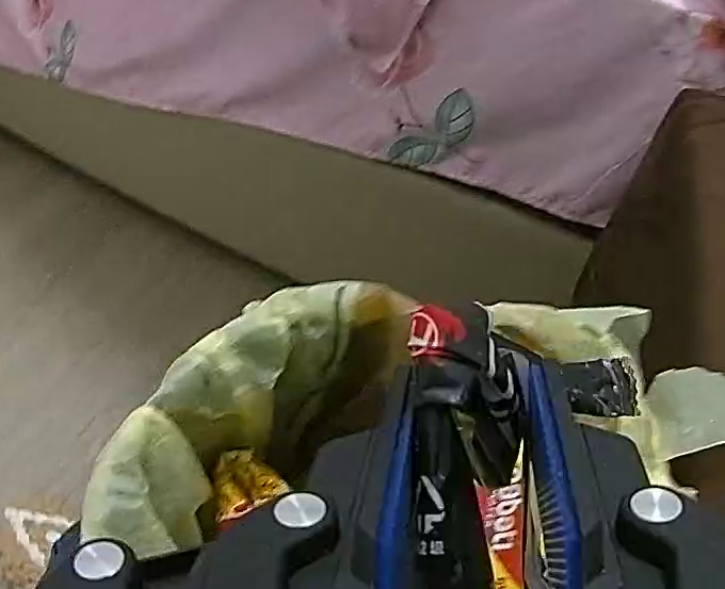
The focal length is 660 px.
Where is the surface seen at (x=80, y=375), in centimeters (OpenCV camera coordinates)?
(-38.4, 11.4, 82.8)

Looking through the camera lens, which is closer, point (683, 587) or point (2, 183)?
point (683, 587)

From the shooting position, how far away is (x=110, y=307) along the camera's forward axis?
2.963 ft

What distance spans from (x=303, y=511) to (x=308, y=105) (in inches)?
26.72

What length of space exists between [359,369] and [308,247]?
583mm

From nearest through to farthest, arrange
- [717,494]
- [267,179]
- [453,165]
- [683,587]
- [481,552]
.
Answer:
[683,587] < [481,552] < [717,494] < [453,165] < [267,179]

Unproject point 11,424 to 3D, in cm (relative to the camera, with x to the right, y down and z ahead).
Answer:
(-46.5, 17.7, 76.1)

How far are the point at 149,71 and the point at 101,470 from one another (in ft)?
2.30

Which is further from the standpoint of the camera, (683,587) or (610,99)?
(610,99)

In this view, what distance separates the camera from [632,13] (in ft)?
1.62

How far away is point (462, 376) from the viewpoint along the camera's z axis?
0.367ft

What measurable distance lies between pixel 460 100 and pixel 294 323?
1.367 feet

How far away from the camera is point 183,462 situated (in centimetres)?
24.7

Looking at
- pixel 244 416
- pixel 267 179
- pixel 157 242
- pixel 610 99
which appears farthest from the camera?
pixel 157 242

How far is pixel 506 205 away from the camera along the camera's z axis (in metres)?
0.68

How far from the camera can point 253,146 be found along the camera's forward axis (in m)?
0.80

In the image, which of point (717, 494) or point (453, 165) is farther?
point (453, 165)

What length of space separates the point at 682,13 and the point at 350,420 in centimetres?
43.9

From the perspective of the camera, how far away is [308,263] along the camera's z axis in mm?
888

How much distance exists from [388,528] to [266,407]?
21.1cm

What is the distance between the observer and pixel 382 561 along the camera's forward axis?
0.243 feet

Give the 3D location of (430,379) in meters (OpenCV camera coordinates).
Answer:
(0.012, 0.015, 0.113)

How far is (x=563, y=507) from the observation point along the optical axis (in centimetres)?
7.8
